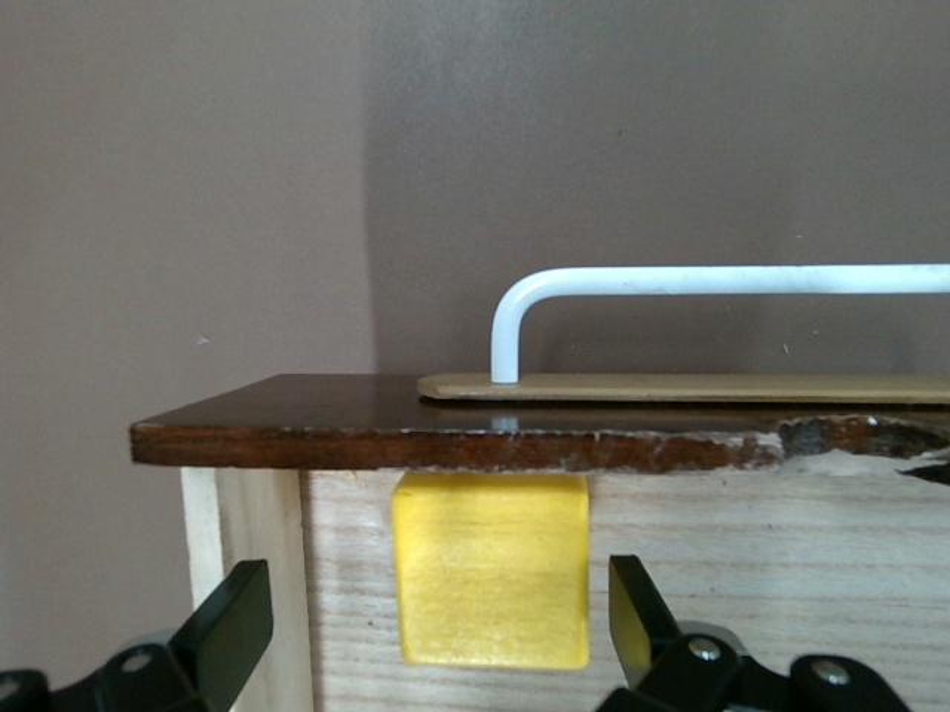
(1) Which sideways direction, left or right, would not bring the gripper nearer to the white handle as the camera sees it?
Solution: Left.
(2) Sweeping a ruler's edge bottom-to-top across the picture, which object does it meet first, the yellow block located at (493,548) or the white handle?
Solution: The yellow block.
(3) If the arm on the image's left takes whichever of the two is further left, which does it take, the yellow block located at (493,548) or the white handle?
Solution: The yellow block.
(4) If this photo were flipped upside down, would the yellow block located at (493,548) appear below the white handle?
Solution: No.
